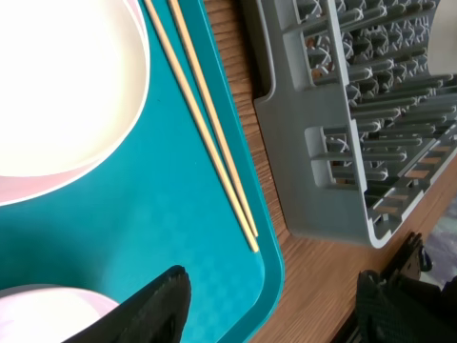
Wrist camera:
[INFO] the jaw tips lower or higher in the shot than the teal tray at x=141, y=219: lower
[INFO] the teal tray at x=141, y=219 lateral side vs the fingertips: left
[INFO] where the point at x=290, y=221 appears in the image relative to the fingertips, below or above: above
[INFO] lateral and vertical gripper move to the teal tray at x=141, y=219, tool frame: left: 100 mm and down: 62 mm
